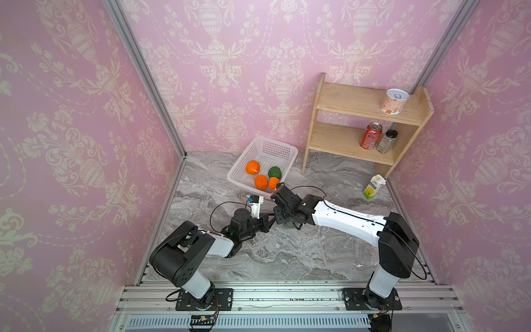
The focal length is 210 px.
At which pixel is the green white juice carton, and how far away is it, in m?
(376, 181), 0.935 m
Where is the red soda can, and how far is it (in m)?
(369, 139), 0.898 m
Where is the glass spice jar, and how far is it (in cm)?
(384, 146), 89.8 cm
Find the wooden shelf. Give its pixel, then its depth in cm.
(371, 142), 90.4 cm
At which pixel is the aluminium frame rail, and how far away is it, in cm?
(260, 306), 74.5 cm
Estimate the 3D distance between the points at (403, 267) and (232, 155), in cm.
98.4
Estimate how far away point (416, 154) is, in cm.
97.4
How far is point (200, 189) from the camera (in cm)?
106.8
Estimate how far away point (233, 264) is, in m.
0.837
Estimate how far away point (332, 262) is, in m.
0.838
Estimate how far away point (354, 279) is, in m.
0.800
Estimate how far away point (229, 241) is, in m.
0.661
